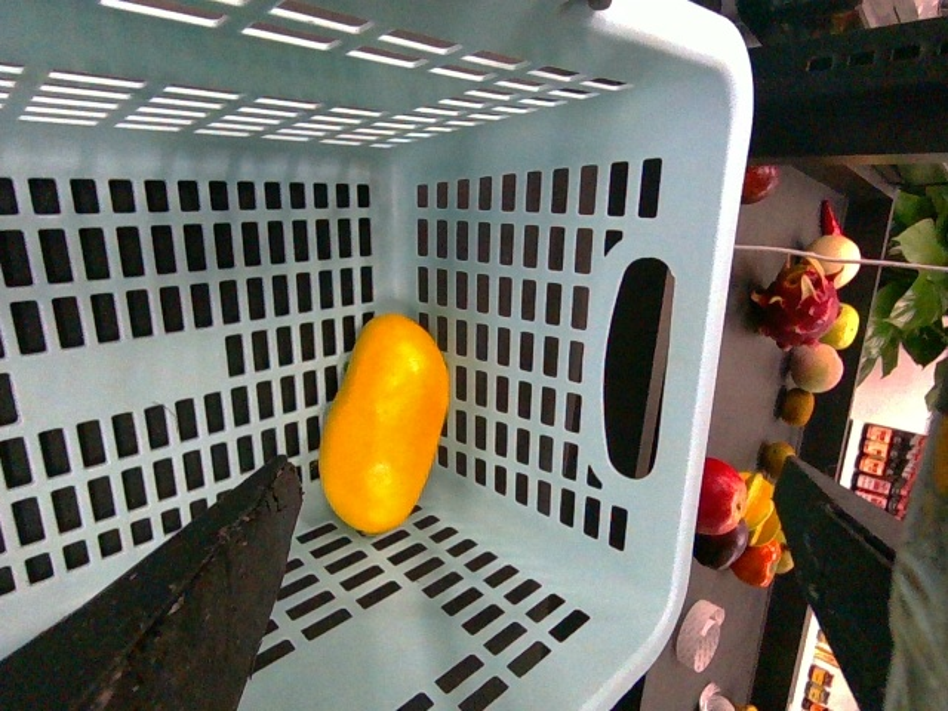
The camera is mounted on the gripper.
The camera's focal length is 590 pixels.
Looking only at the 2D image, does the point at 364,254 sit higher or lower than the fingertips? The point at 364,254 is higher in the 2D image.
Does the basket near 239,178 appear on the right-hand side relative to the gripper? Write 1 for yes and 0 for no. 0
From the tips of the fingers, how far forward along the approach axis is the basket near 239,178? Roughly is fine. It's 8 inches.
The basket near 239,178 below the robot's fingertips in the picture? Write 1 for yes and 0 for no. 0.
